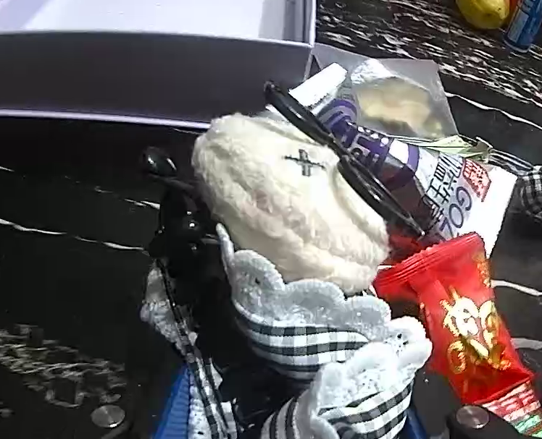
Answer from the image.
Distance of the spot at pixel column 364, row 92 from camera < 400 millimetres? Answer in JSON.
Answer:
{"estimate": true}
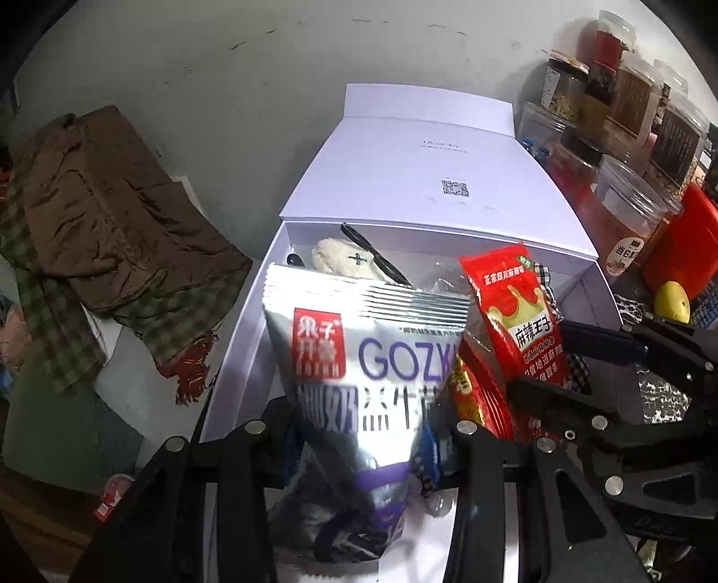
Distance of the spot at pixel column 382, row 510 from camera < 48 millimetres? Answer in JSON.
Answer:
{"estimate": false}
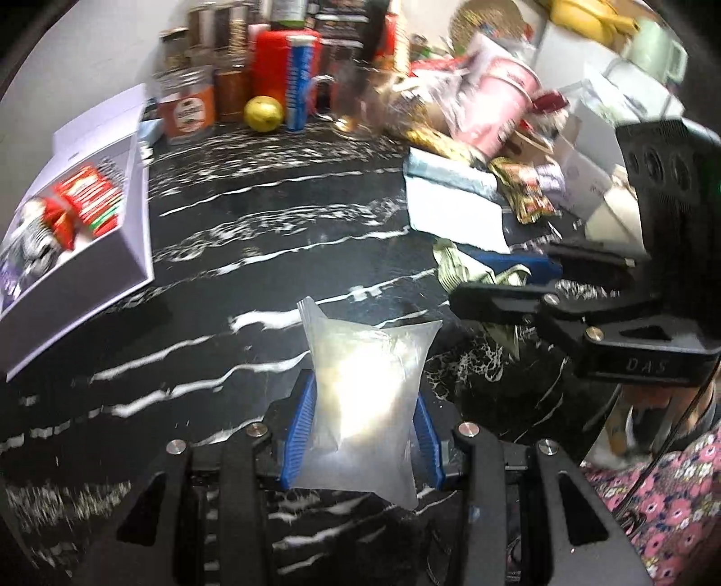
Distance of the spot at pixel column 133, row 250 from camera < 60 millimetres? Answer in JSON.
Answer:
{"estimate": false}
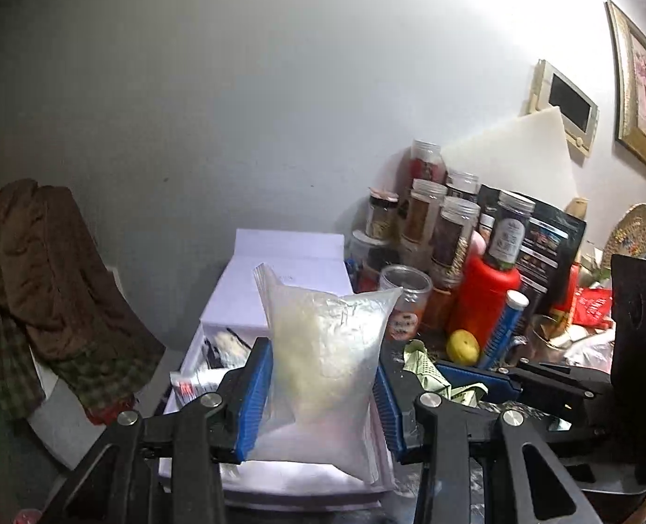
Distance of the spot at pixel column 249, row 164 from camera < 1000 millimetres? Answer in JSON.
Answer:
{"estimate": true}
